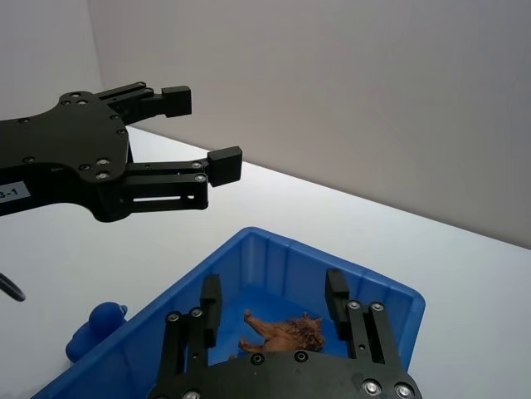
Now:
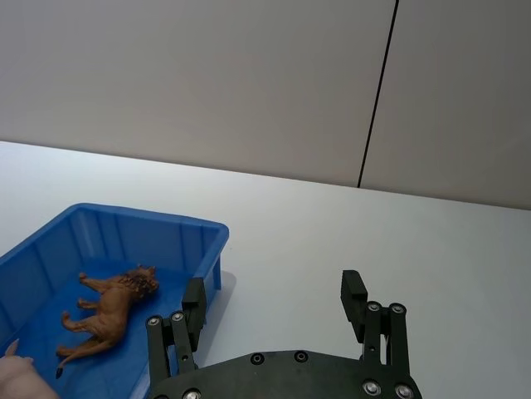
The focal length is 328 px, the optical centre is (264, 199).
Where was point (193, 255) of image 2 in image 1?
hidden
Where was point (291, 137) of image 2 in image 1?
[482, 182]
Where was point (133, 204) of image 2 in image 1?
[288, 227]
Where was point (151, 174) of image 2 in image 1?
[305, 196]
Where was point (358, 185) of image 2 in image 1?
out of view
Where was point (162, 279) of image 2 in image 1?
[323, 332]
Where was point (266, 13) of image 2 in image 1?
[490, 31]
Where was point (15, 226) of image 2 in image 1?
[179, 228]
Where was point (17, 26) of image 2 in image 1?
[210, 38]
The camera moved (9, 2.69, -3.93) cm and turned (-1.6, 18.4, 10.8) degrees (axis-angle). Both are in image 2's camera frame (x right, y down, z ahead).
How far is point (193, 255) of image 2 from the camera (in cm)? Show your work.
Match in image 1: hidden, so can't triangulate
Depth ~ 35.7 cm
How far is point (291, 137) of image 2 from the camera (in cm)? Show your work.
Match in image 1: (482, 182)
Lens distortion: small
Without the rotation = (482, 182) rotated by (1.6, -18.4, -10.8) degrees = (348, 150)
Parallax in x = 348 - 291 = 57 px
Pixels from centre = 348 - 264 = 84 px
Depth = (focal length * move right - pixels from centre * move ahead) / parallax = (328 * 9 - 84 * (-3.93)) / 57 = (2952 - (-330.12)) / 57 = 3282.12 / 57 = 57.6 cm
